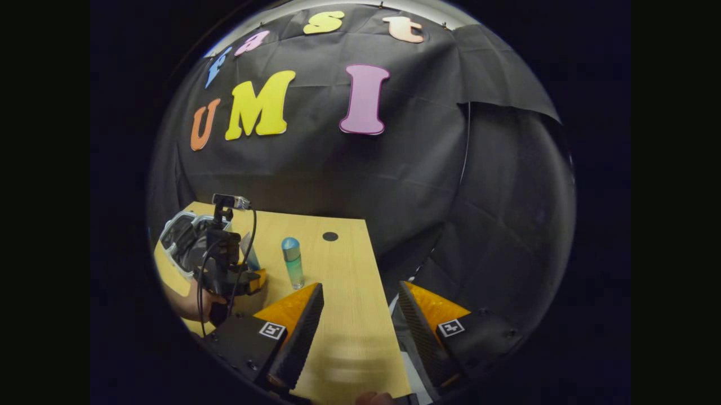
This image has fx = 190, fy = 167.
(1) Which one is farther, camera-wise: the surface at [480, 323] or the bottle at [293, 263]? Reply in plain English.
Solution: The farther one is the bottle at [293, 263].
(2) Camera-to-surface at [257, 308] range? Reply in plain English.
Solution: Maybe 341 millimetres.
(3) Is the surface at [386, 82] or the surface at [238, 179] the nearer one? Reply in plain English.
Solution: The surface at [386, 82].
